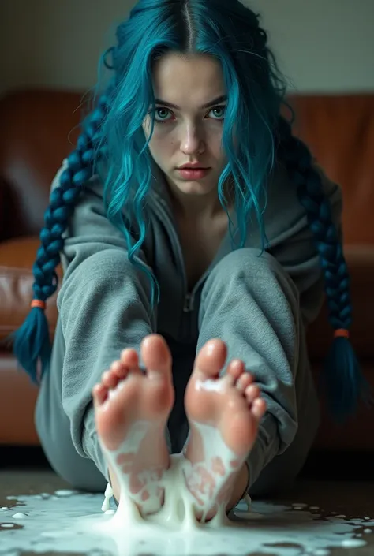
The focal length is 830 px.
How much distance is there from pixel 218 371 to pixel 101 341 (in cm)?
19

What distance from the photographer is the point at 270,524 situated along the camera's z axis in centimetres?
96

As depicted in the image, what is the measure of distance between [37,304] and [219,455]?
50cm

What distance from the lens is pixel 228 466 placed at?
0.82 metres

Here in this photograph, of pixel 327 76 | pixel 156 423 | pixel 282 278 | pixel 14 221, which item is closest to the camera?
pixel 156 423

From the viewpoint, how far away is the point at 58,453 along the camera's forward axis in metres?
1.23

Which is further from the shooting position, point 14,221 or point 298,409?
point 14,221

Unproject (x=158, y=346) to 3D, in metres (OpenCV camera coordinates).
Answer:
(-0.03, 0.07, 0.79)

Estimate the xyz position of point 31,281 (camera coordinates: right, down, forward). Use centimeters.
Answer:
(-26, 1, 141)

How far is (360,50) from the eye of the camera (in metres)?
2.44

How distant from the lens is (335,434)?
4.65ft

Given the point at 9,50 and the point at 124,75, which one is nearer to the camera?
the point at 124,75

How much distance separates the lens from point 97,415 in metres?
0.80

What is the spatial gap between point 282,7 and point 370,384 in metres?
1.42

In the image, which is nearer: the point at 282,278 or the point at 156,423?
the point at 156,423

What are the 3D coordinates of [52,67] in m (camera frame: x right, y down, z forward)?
(-0.40, -0.62, 2.46)

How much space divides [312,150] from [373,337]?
2.59 feet

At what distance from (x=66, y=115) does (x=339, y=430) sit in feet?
3.73

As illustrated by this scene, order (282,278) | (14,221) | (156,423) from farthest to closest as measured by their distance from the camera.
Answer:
(14,221), (282,278), (156,423)

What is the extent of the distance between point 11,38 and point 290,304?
173 centimetres

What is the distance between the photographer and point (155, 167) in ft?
3.91

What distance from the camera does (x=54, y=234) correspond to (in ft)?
3.88

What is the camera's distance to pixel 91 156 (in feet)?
3.93
